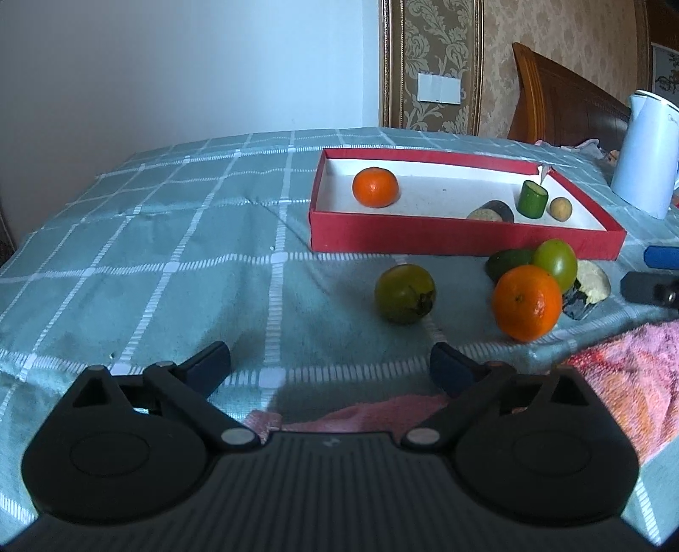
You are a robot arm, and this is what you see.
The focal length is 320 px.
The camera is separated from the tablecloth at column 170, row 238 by 26.7 cm.
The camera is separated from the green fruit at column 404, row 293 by 16.5 cm.
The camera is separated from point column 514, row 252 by 20.0 cm.
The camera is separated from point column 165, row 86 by 67.5 cm.
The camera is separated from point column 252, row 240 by 26.0 cm.
